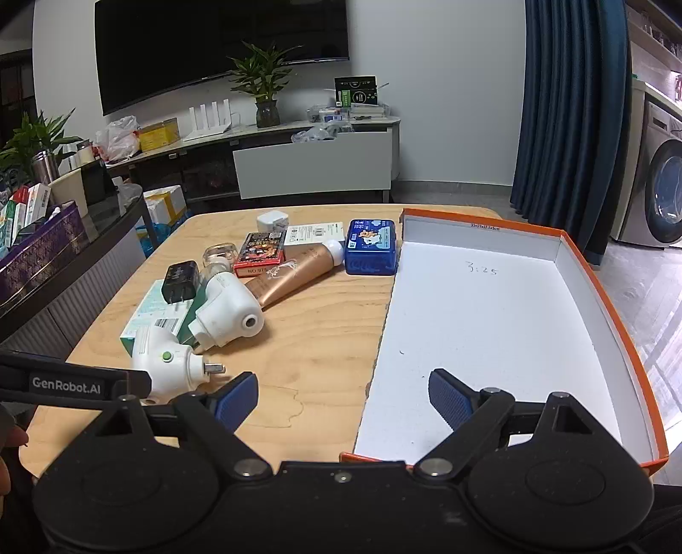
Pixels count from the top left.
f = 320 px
Question: At what distance from the camera does the surface at (267, 189) appear?
Answer: Approx. 1183 mm

Question: Say which is nearer to the lens: the TV cabinet near (315, 162) or the orange-rimmed white box lid near (489, 307).
Answer: The orange-rimmed white box lid

Question: Are the camera and the surface at (594, 148) separated by more than 2000 mm? (Y/N)
Answer: N

Question: Measure the surface at (221, 94) to the TV cabinet near (315, 162), straight line.
Answer: Approx. 737 mm

Question: distance from the orange-rimmed white box lid near (489, 307) to the surface at (267, 189)?
Answer: Approx. 1080 mm

Question: How far does the camera sit from the surface at (313, 311)?
Answer: Approx. 322 mm

Question: Compute the depth of the surface at (221, 94) in camera coordinates.
Answer: Approx. 1269 mm

Question: What's the z-distance of the surface at (448, 298) from the camera?
Answer: Approx. 324 mm

